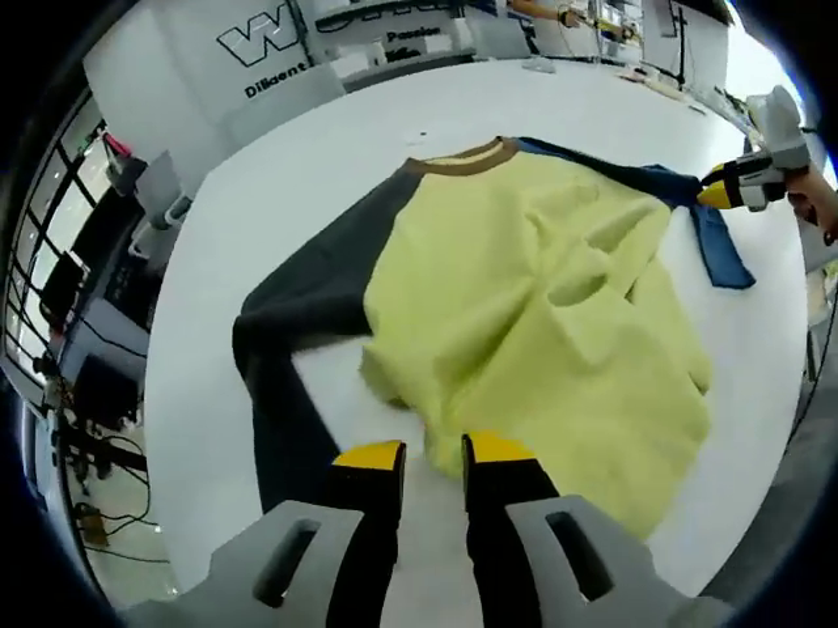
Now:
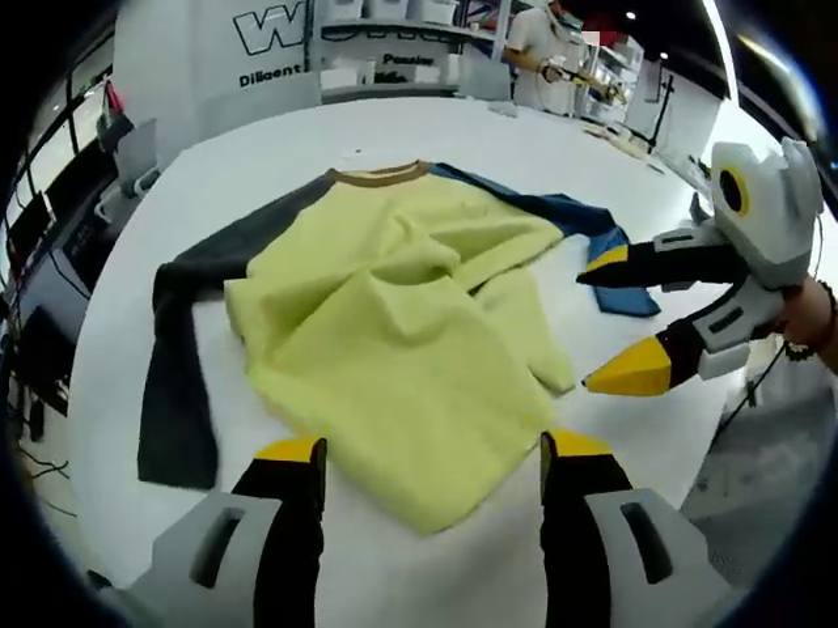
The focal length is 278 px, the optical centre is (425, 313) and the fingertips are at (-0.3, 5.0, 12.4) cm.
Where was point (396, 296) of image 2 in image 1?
[576, 321]
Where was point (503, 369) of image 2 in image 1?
[672, 380]
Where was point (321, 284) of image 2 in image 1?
[494, 324]
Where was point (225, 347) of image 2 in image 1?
[362, 408]
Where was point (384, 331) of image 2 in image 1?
[572, 365]
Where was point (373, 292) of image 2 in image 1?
[556, 322]
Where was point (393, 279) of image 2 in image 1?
[563, 300]
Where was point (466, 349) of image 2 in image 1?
[638, 366]
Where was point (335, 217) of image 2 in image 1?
[444, 220]
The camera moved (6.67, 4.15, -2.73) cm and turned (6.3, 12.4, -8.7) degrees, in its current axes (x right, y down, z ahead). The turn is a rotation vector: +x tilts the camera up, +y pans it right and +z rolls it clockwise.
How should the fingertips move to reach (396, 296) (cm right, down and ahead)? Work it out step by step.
Same point in image 1: (576, 321)
Lens distortion: too large to triangulate
Depth ≈ 17.7 cm
Right of the camera = (x - centre x) × depth / focal length = (396 - 425) × 17.7 / 278 = -1.8 cm
Down from the camera = (y - centre y) × depth / focal length = (296 - 313) × 17.7 / 278 = -1.1 cm
From the fingertips = (right, down, depth) - fingertips = (-1.8, -1.1, 17.7) - (-0.3, 5.0, 12.4) = (-1.5, -6.1, 5.3) cm
Between the fingers? no
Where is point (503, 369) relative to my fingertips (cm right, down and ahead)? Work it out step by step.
Same point in image 1: (672, 380)
Lens distortion: too large to triangulate
Depth ≈ 17.0 cm
Right of the camera ≈ 5.0 cm
Down from the camera ≈ 3.5 cm
From the fingertips = (right, down, depth) - fingertips = (5.0, 3.5, 17.0) - (-0.3, 5.0, 12.4) = (5.3, -1.5, 4.6) cm
Between the fingers? no
